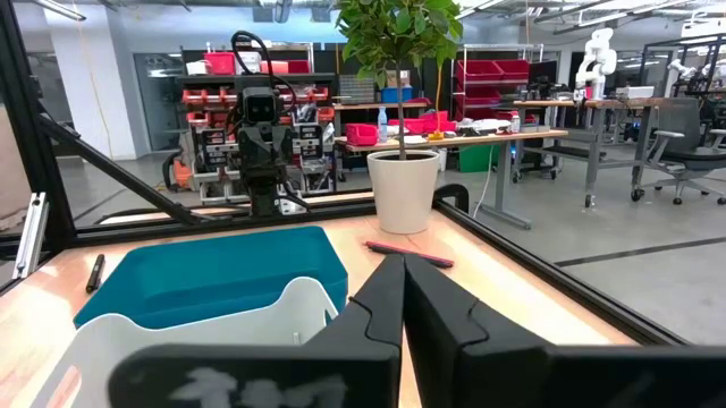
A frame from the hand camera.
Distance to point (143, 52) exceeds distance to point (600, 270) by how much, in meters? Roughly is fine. 2.6 meters behind.
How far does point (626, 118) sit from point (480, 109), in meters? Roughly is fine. Estimated: 1.8 meters.
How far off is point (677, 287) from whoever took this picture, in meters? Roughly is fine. It's roughly 2.1 meters from the lens.
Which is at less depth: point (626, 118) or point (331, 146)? The closer one is point (331, 146).
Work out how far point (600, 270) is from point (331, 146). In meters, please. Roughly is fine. My estimate is 1.9 meters.
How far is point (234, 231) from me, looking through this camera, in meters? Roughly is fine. Around 0.7 meters.
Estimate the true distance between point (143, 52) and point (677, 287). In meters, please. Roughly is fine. It's about 6.1 meters.
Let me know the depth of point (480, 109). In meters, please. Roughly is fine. Maybe 4.5 meters.
